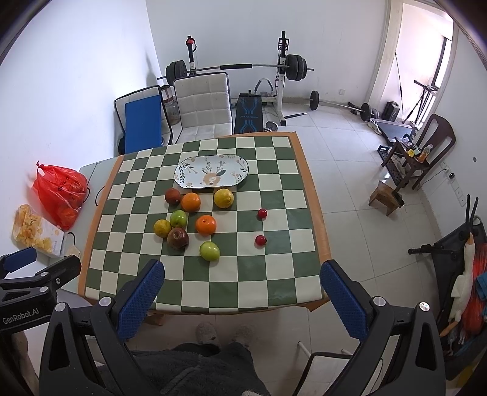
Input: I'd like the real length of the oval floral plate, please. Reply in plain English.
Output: Maybe 290mm.
